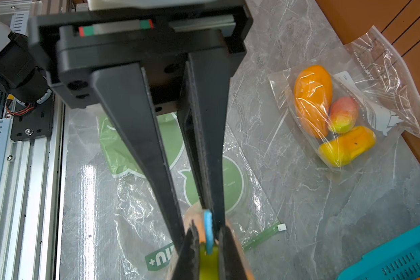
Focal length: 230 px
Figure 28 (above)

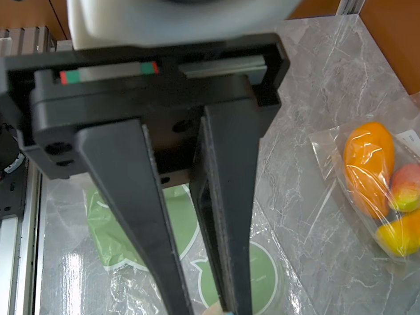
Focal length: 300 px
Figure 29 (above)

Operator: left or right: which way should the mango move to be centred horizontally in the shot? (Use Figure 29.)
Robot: left
